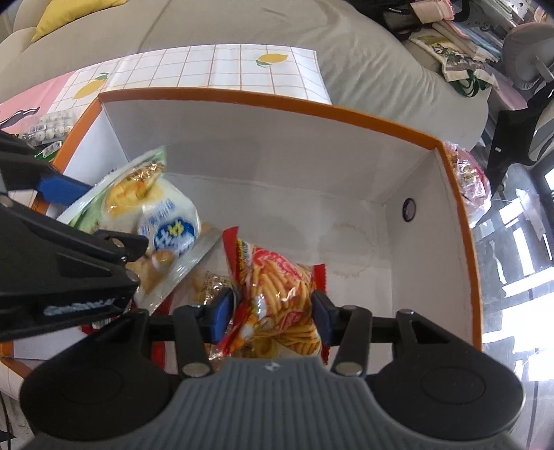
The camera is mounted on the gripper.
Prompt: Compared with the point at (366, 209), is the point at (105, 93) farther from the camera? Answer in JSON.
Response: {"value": false}

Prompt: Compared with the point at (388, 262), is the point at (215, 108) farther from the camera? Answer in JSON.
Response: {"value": false}

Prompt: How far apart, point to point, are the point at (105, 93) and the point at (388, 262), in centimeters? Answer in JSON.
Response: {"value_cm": 30.5}

